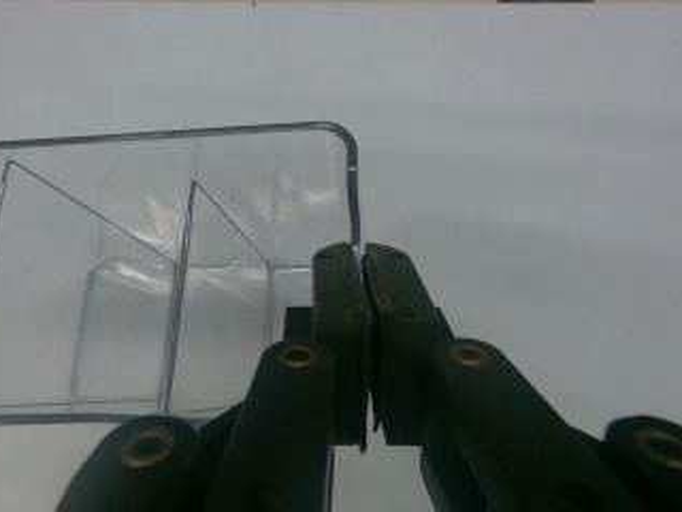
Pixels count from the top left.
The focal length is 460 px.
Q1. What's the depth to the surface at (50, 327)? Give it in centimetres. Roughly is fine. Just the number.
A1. 20

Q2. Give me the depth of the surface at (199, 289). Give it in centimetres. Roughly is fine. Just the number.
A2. 20

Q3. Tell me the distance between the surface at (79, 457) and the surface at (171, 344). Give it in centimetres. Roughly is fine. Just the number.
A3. 6

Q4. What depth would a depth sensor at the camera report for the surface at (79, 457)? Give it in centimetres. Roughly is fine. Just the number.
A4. 18

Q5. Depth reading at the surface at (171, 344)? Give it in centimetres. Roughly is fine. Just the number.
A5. 19

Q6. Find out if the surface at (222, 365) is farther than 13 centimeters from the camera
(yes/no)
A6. Yes

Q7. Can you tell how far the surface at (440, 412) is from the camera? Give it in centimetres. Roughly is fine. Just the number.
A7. 7

